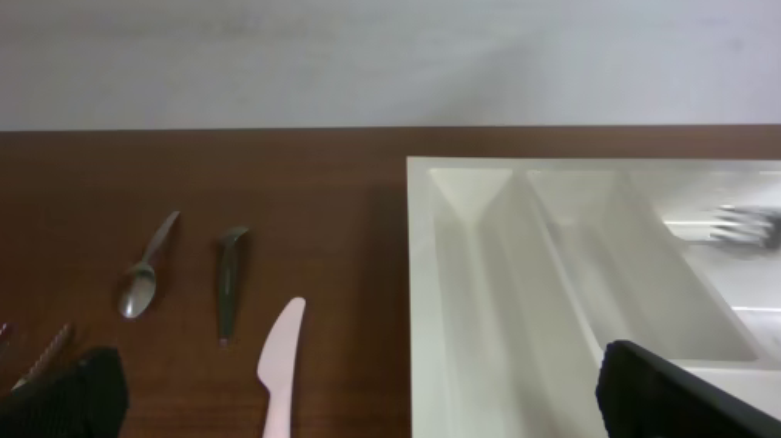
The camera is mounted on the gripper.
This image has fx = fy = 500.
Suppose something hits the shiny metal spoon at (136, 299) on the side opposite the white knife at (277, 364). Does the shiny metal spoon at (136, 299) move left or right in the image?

Right.

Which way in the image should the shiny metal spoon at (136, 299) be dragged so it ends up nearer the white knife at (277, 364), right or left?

Right.

